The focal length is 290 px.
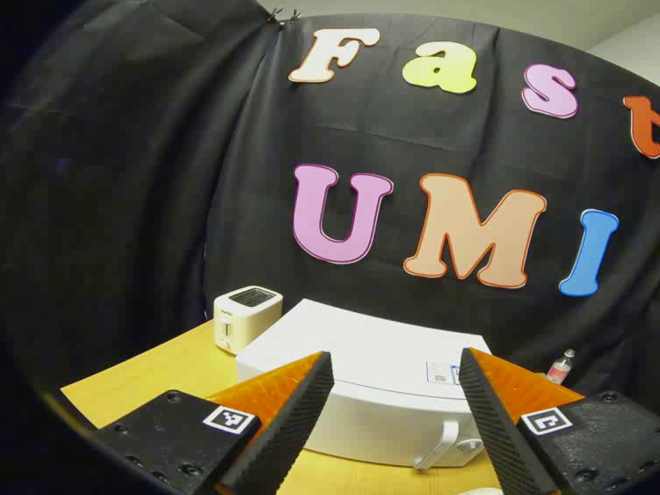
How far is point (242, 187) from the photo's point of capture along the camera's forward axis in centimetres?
89.8

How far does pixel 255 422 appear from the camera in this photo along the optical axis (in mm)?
78

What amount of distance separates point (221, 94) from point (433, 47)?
729 millimetres

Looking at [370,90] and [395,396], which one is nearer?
[395,396]

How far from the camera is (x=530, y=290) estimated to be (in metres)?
0.613

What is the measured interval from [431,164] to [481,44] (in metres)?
0.528

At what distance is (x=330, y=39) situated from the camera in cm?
75.6

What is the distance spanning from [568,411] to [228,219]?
0.978 meters

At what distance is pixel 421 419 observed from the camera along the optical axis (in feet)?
0.939

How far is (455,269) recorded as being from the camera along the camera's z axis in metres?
0.679

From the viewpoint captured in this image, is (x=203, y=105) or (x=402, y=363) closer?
(x=402, y=363)

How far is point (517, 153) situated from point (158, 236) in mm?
1105

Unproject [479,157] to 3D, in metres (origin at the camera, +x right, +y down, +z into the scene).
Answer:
(0.388, -0.271, 0.632)

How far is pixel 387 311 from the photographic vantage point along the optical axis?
772 mm

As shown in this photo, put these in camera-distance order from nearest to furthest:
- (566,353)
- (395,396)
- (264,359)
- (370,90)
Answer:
(395,396) → (264,359) → (566,353) → (370,90)

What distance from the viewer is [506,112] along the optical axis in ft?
1.922

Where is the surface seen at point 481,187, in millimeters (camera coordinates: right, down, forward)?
(387, -176, 636)

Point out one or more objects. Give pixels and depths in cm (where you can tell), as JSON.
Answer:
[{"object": "white microwave", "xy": [376, 381], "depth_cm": 33.7}, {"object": "wooden table", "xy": [155, 367]}, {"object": "white toaster", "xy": [246, 313], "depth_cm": 66.6}]
